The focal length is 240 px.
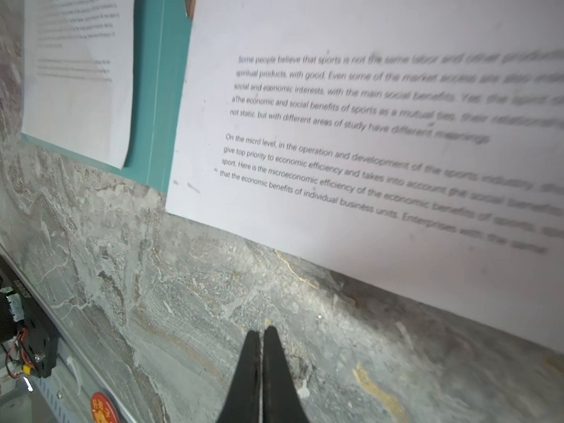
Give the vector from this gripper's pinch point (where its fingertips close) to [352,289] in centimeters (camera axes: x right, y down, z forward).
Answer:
(4.6, -1.3, 2.7)

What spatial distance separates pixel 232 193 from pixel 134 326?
0.156m

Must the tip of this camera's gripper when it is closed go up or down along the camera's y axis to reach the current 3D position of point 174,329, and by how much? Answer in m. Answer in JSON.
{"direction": "down", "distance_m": 0.036}

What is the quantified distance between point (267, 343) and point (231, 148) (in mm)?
97

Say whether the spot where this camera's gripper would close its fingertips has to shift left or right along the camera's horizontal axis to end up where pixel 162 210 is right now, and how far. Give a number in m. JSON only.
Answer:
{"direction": "left", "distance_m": 0.078}

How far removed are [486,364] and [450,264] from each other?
0.127ft

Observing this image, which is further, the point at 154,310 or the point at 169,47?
the point at 154,310

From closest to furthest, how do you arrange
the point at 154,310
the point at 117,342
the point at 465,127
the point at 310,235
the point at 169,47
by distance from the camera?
the point at 465,127 < the point at 310,235 < the point at 169,47 < the point at 154,310 < the point at 117,342

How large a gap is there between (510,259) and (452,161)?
38mm

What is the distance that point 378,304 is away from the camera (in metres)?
0.117

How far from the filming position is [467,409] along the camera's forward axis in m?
0.108

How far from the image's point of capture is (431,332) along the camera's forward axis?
0.110 metres

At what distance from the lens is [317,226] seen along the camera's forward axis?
0.122 meters

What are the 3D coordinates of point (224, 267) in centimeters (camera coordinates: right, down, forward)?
(-3.8, 3.4, 15.1)

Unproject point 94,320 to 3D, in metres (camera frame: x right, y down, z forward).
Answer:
(-0.193, 0.105, 0.224)

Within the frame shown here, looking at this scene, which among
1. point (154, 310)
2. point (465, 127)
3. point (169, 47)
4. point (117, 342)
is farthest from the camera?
point (117, 342)

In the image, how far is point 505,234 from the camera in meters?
0.096

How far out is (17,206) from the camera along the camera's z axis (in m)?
0.278

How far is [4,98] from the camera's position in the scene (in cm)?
26.7

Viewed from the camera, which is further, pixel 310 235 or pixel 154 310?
pixel 154 310

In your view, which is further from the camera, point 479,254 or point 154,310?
point 154,310

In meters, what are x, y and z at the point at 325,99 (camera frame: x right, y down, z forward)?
(0.020, -0.049, 0.113)

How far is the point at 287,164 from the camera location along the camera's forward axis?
12.3 centimetres

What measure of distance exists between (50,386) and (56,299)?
4.78 inches

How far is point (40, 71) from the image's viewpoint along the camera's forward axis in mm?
219

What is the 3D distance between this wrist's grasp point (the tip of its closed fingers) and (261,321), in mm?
52

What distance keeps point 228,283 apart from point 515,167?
0.143 meters
